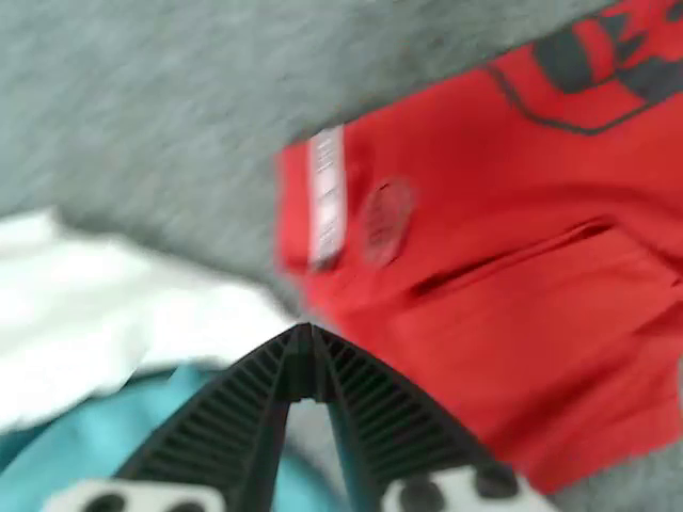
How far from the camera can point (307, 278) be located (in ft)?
0.677

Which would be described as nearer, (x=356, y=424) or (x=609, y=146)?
(x=356, y=424)

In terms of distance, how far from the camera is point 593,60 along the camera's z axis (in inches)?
8.16

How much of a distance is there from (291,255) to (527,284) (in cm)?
9.9

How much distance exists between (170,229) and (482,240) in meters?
0.142

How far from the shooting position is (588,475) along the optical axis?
220mm

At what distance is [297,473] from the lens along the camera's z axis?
8.70 inches

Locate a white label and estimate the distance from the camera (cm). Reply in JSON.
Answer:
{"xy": [326, 197], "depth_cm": 19.4}

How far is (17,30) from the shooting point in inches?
8.91

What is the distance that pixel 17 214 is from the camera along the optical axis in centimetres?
23.1

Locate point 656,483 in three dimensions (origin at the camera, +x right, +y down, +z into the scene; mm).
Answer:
(145, 103, 219)

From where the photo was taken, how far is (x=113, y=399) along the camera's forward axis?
0.671 ft

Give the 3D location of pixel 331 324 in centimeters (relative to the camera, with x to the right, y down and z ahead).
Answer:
(-0.4, 3.1, 22.4)

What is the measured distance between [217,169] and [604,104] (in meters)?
0.172

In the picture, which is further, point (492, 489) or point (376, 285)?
point (376, 285)

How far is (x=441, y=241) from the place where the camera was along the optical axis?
0.664 ft

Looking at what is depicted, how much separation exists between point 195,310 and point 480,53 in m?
0.167
